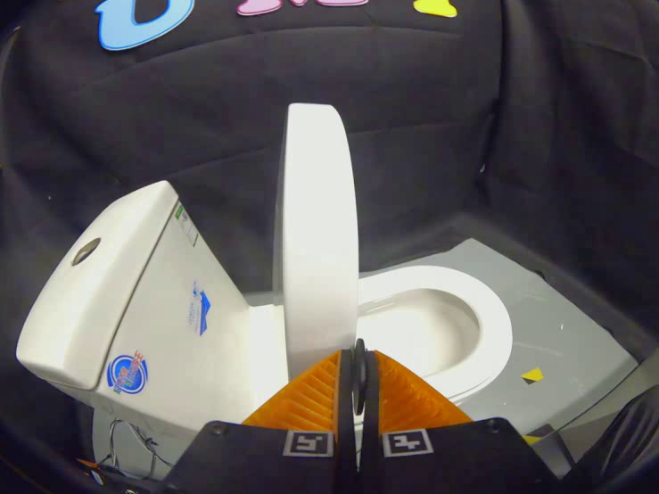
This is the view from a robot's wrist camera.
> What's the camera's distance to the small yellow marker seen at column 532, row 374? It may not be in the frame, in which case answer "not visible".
67.7 cm
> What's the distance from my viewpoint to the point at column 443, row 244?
114.4 cm
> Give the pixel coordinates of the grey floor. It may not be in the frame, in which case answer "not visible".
column 573, row 334
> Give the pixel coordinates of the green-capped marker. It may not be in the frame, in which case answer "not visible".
not visible
